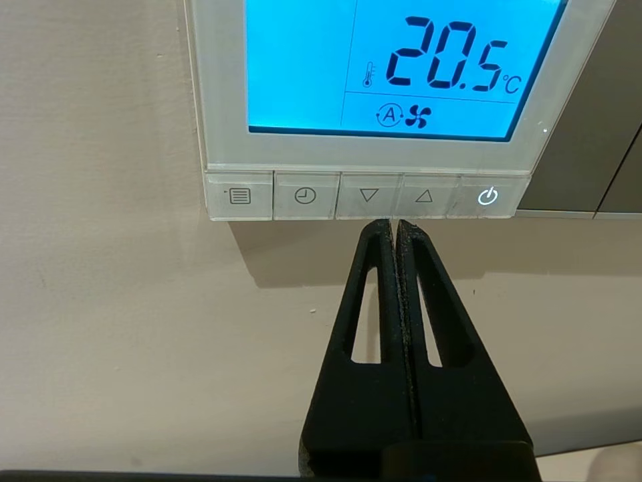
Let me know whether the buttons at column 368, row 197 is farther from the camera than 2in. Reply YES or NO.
YES

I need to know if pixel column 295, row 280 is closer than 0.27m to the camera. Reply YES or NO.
YES

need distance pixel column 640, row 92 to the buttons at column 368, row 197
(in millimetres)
approx. 75mm

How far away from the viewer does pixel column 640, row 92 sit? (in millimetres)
approx. 104mm

